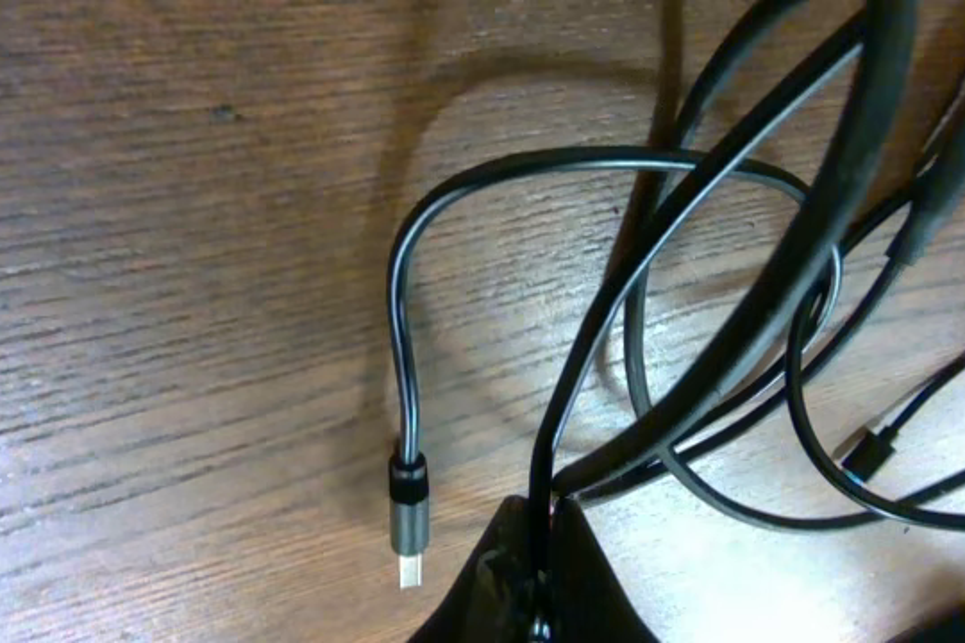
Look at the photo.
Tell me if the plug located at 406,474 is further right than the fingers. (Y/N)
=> N
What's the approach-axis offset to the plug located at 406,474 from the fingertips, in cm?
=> 2.3 cm
